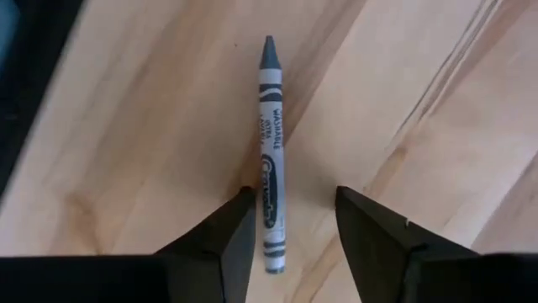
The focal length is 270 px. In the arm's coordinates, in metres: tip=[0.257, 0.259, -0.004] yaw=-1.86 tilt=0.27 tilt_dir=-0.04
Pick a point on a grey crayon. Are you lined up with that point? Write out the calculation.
Grey crayon: at (269, 151)
Going straight down, the gripper lands at: (301, 194)
Error right in the picture ≈ -0.012 m
Error up in the picture ≈ 0.019 m
Picture right, in the arm's axes = (cos(yaw), sin(yaw)) = (cos(-1.86), sin(-1.86)) = (-0.285, -0.958)
Picture up, in the arm's axes = (-sin(yaw), cos(yaw)) = (0.958, -0.285)
Move = error right · picture right + error up · picture up = -0.012 · (-0.285, -0.958) + 0.019 · (0.958, -0.285) = (0.022, 0.006) m
Goal = tip + move = (0.257, 0.259) + (0.022, 0.006) = (0.279, 0.265) m
Distance to move = √(0.022² + 0.006²) = 0.023 m
Lined up (within 0.02 m)? 0.023 ≥ 0.02, so no
